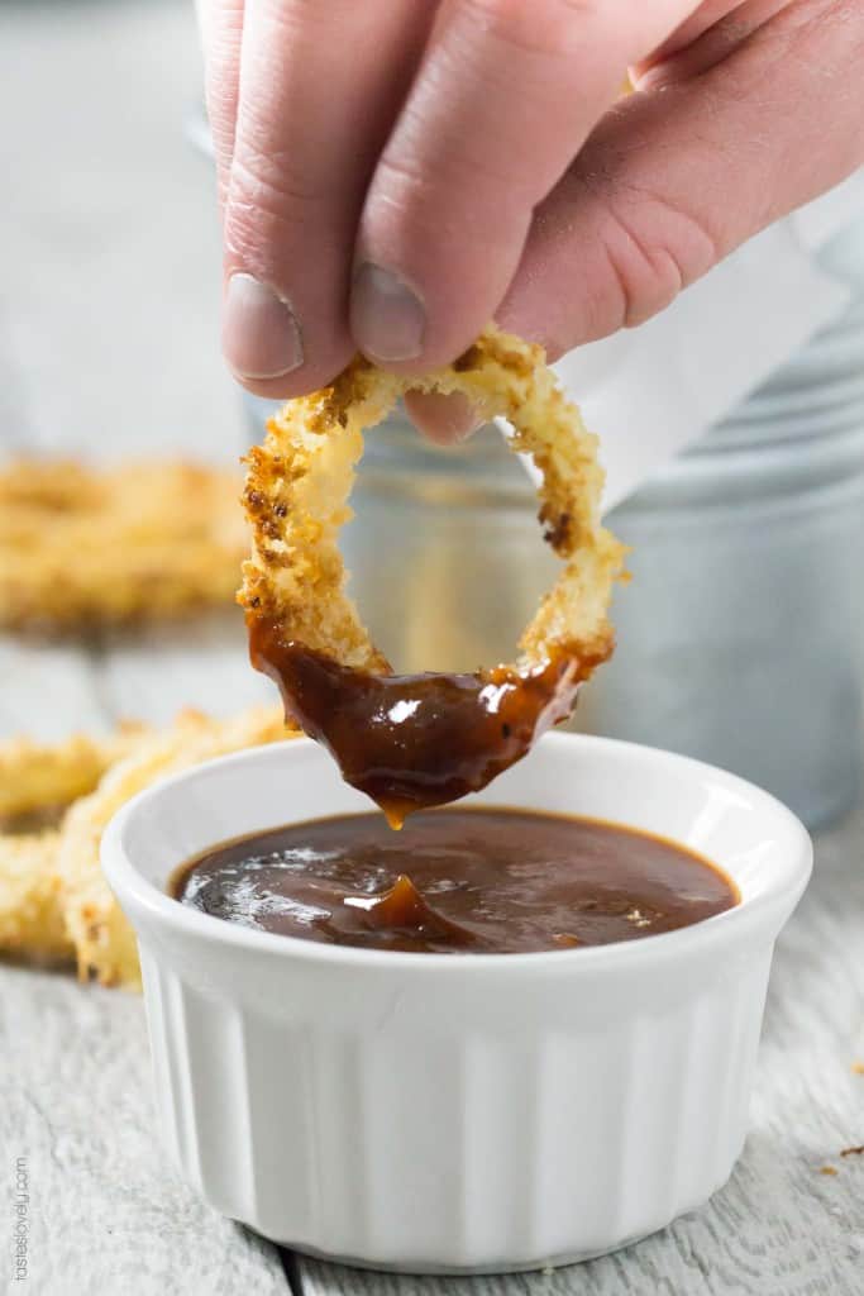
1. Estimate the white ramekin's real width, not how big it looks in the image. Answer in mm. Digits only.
68
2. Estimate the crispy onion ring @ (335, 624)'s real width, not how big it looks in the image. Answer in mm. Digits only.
42
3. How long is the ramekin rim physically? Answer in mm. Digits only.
77
